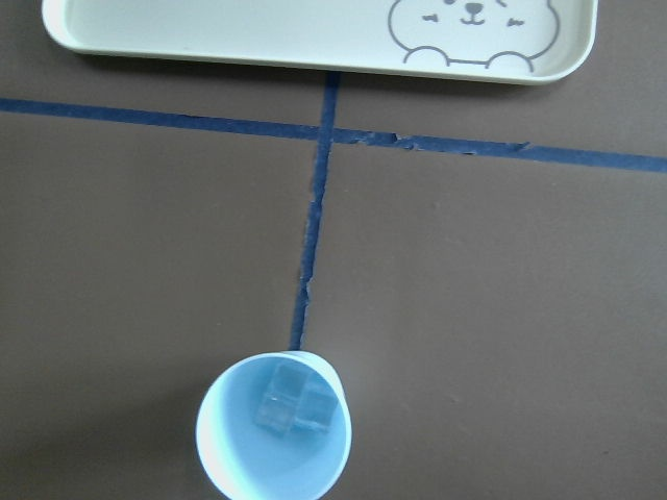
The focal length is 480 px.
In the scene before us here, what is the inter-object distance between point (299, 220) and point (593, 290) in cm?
19.5

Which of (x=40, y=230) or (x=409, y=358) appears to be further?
(x=40, y=230)

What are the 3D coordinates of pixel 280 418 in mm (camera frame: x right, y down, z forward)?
(-35, 109, 309)

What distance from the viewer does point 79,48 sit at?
0.34 m

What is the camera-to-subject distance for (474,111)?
0.32 metres

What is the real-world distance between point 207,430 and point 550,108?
28.7cm

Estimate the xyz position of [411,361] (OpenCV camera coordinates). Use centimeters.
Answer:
(5.0, 7.4, 31.5)

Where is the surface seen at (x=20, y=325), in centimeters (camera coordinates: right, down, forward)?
(-22.4, 5.5, 34.2)

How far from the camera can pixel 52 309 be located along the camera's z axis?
34.0 cm

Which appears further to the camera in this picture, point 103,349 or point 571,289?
point 103,349

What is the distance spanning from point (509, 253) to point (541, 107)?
9.9 cm

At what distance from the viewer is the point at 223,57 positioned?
1.083 feet

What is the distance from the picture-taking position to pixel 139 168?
34.2 centimetres

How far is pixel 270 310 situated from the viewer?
0.33 m

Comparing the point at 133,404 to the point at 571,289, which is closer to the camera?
the point at 571,289

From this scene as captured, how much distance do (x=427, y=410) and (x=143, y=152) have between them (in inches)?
10.37

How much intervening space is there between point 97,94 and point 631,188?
1.219 feet

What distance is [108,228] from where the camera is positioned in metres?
0.34

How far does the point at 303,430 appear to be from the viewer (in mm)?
305

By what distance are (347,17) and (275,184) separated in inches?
4.97

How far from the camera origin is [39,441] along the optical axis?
0.33m
